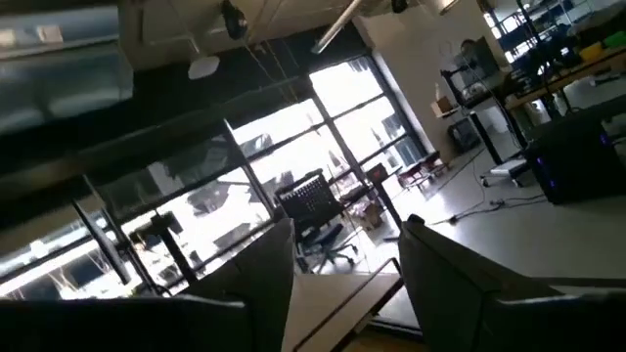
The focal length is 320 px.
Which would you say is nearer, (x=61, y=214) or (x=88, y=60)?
(x=88, y=60)

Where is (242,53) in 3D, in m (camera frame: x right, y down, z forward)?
(-0.966, -1.538, 3.953)

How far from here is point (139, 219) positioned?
3420mm

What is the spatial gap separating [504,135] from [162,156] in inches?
174.57

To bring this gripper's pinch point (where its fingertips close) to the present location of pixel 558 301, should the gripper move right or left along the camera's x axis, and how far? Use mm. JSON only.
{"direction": "right", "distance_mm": 23}

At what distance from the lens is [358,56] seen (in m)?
4.775

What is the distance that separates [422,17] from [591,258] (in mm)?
4106

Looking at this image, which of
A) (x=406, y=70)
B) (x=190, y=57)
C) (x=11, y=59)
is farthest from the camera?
(x=406, y=70)

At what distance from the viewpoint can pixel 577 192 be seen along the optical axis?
8.035 feet

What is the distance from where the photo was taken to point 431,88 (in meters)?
4.795

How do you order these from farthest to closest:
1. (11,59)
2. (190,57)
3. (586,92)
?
(190,57), (586,92), (11,59)

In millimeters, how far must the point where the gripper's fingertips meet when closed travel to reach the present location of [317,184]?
2656

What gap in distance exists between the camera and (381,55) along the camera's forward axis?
15.487ft

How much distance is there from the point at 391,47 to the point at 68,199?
4.481 metres

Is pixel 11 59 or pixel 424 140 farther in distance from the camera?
pixel 424 140

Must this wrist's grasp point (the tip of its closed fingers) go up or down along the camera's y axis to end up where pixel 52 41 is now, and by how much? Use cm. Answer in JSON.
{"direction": "up", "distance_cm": 93.5}

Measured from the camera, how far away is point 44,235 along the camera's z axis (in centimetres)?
302.1

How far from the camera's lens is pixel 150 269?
10.294ft

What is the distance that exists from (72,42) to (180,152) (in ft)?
5.351

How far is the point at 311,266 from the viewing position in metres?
4.013

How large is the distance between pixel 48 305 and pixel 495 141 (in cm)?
500.6

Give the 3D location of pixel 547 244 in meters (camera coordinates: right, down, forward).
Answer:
(1.549, 0.466, 2.141)

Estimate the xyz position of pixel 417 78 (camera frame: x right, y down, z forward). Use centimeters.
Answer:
(147.0, -147.2, 477.0)

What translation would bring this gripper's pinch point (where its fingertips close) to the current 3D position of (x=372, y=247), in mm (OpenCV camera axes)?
(645, 870, 3847)

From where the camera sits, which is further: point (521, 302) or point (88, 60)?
point (88, 60)

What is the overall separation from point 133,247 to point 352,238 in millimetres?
2589

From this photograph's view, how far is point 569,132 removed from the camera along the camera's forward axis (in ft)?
7.824
